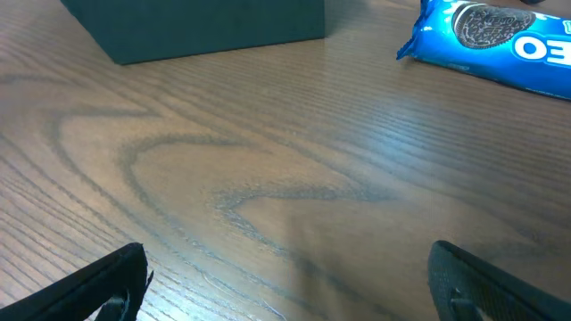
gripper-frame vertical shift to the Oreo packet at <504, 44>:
6.2 cm up
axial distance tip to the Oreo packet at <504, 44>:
12.8 cm
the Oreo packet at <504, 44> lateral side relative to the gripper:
right
